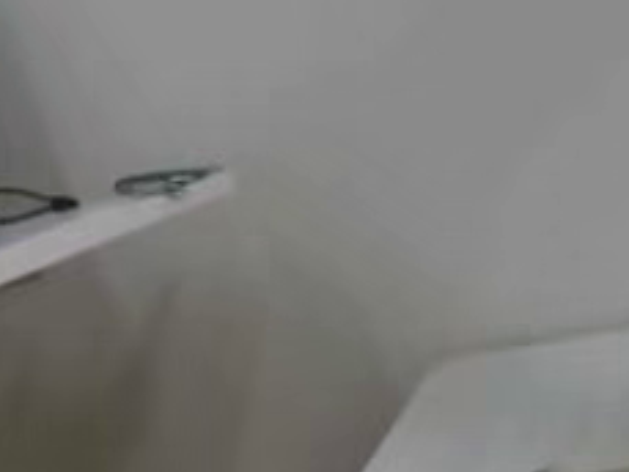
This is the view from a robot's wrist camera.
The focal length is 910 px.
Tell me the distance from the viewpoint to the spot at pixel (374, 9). 29.9in
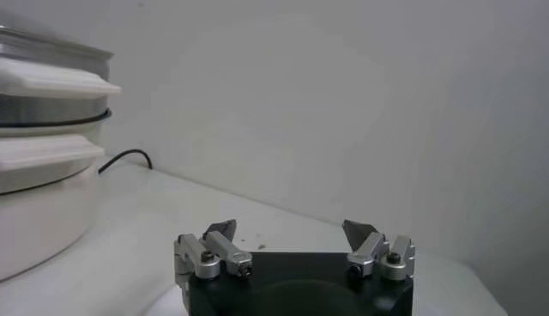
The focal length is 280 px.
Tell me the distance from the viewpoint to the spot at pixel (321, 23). 18.7in
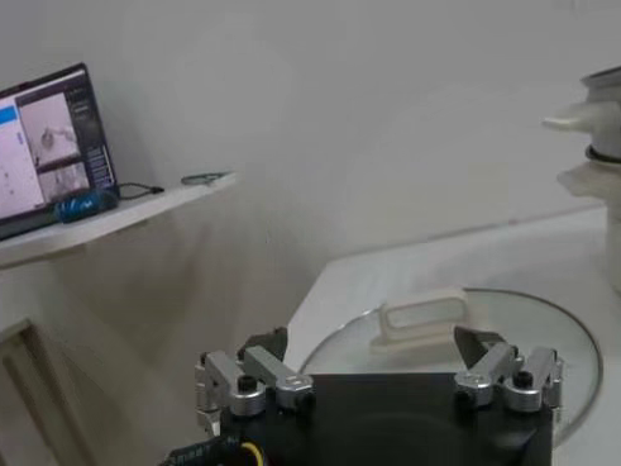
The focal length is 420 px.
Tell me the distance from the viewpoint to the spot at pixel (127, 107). 34.2in
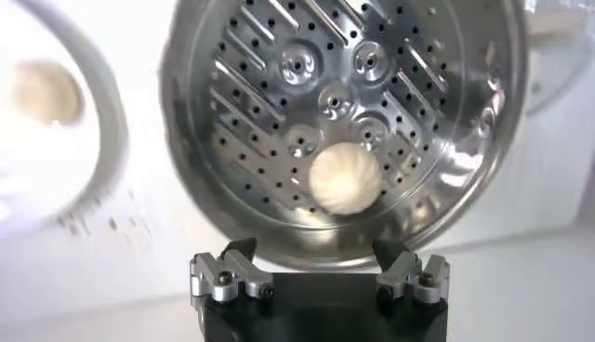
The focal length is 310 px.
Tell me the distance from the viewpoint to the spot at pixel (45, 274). 17.3in
